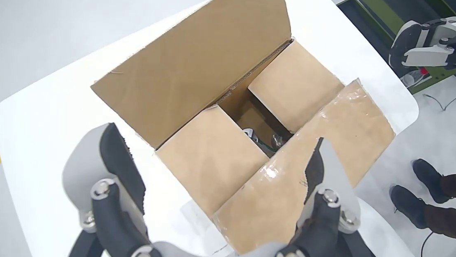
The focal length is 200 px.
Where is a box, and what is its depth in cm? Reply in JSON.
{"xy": [184, 92], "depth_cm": 28.3}
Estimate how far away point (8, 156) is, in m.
0.436
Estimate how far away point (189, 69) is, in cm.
26.9
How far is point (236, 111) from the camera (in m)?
0.448
